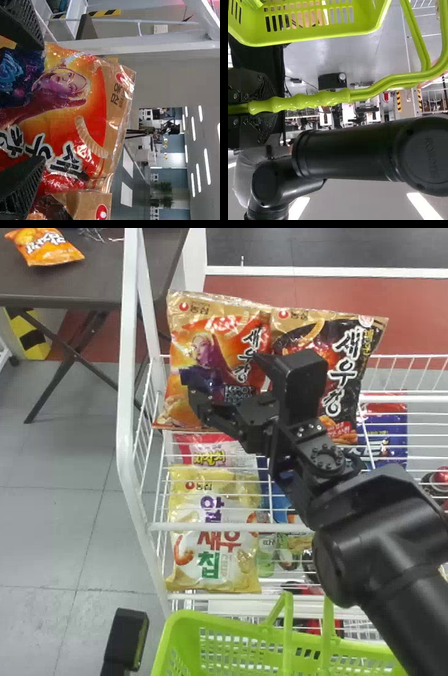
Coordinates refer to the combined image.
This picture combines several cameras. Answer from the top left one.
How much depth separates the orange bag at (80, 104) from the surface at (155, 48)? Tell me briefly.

Just about 48 mm.

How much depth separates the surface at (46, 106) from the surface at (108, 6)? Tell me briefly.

Just about 1918 mm.

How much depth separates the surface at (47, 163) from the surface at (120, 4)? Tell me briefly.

Just about 1895 mm.

